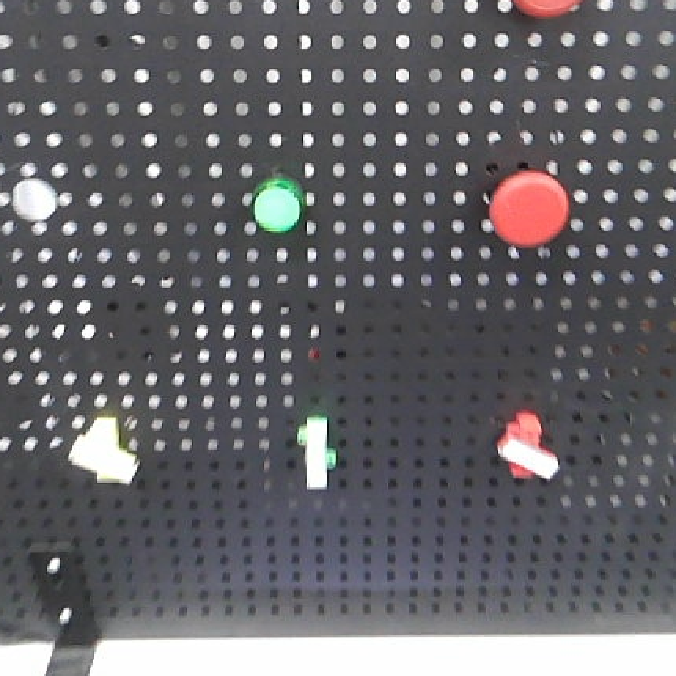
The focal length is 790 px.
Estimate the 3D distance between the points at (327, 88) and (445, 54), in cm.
6.0
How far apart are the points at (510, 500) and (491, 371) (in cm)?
10.0
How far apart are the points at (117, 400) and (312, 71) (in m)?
0.23
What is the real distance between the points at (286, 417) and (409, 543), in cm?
12.7
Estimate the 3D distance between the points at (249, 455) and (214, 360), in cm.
7.0
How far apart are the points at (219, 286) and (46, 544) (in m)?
0.23
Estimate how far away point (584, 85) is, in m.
0.39
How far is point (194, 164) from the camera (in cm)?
40.5
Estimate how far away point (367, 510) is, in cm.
51.1
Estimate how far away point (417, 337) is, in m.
0.45
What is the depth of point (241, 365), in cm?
46.0
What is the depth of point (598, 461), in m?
0.50
